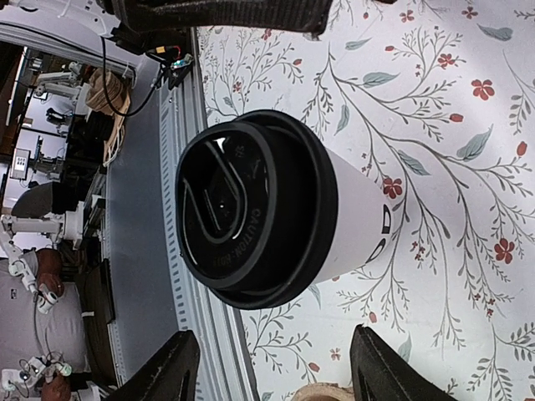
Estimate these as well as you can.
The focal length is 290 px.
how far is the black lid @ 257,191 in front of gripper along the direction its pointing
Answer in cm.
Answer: 2.8 centimeters or so.
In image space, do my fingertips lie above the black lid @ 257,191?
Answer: No.
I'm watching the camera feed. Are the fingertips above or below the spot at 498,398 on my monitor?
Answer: The fingertips appear above the spot at 498,398 in the picture.
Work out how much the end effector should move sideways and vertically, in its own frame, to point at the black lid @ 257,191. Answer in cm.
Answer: You'd move 0.5 centimeters left and 4.7 centimeters up.
